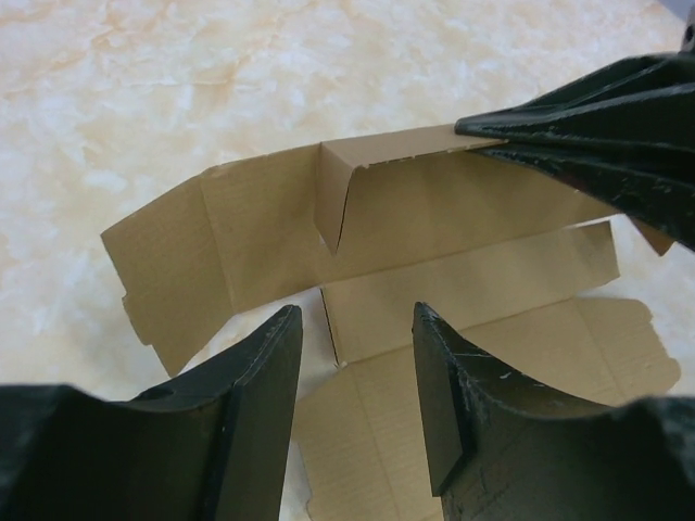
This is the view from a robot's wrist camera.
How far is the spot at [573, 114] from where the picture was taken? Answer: about 15 centimetres
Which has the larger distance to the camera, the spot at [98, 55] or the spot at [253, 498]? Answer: the spot at [98, 55]
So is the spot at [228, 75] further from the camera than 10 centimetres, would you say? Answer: yes
